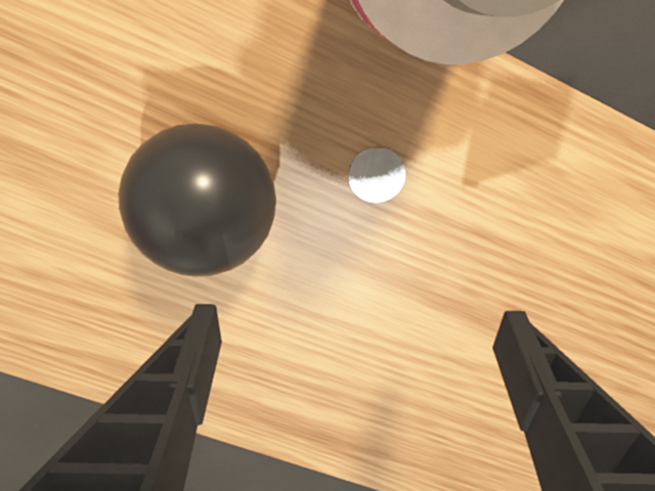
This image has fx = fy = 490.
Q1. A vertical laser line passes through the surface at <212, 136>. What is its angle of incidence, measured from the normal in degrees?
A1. 78

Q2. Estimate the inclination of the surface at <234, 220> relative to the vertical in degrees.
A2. 54

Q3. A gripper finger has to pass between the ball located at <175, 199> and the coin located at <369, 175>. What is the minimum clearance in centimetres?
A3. 3.4

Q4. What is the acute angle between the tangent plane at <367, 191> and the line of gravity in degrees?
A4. 90

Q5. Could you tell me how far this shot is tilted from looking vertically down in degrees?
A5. 27

